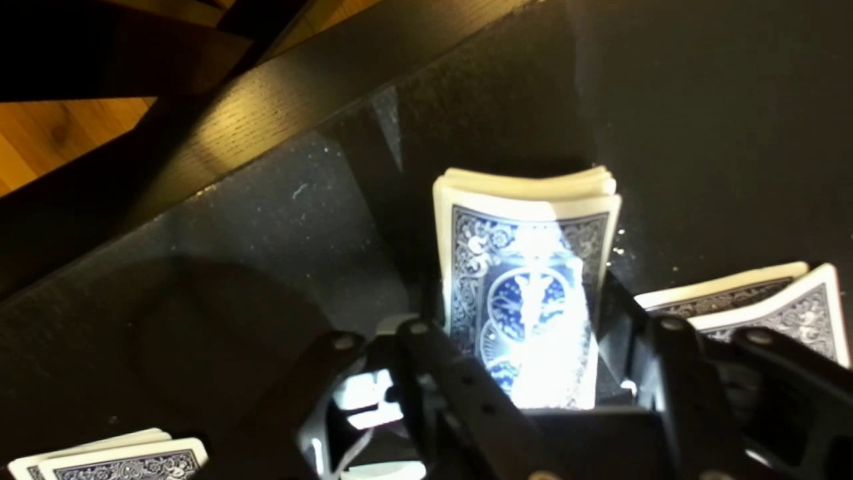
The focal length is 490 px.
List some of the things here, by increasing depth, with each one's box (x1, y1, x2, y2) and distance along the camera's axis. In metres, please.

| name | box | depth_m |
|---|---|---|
| playing card | [434, 169, 621, 408] | 0.147 |
| playing card | [635, 262, 808, 319] | 0.169 |
| playing card | [689, 263, 850, 367] | 0.169 |
| black wooden chair | [0, 0, 311, 102] | 0.367 |

